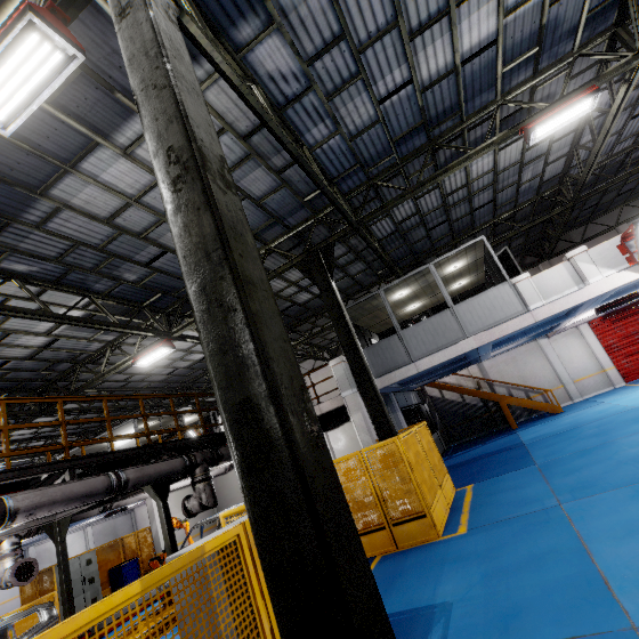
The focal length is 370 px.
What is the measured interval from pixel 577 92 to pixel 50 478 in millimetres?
14296

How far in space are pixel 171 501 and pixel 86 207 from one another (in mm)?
14487

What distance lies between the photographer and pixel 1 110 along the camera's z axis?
467 centimetres

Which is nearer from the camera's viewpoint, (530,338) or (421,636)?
(421,636)

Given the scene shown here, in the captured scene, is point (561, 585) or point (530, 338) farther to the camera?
point (530, 338)

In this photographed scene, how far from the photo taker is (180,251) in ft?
8.41

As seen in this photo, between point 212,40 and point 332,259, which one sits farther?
point 332,259

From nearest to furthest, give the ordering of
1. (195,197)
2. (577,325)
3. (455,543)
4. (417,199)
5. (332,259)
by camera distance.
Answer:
(195,197) < (455,543) < (332,259) < (417,199) < (577,325)

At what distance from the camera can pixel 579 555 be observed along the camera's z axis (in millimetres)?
5009

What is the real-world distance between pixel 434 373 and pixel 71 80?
14.6 m

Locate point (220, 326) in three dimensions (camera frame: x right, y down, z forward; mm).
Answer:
(-620, 46, 2311)

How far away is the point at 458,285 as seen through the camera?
1675 centimetres

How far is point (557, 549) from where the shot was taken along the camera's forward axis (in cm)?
539

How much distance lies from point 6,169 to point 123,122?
2.33 m

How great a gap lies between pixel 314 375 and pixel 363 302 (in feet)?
45.9

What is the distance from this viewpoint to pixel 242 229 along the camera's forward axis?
2.70 meters

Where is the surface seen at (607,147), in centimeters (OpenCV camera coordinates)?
(1128, -672, 1418)

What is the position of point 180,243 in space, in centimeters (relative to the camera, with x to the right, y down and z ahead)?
(-97, -53, 258)

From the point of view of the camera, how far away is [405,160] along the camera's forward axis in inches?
408

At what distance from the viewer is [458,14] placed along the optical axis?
23.5ft

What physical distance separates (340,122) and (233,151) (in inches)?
101

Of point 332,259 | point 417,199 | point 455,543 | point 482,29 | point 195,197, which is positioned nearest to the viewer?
point 195,197

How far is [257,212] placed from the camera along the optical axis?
1044cm
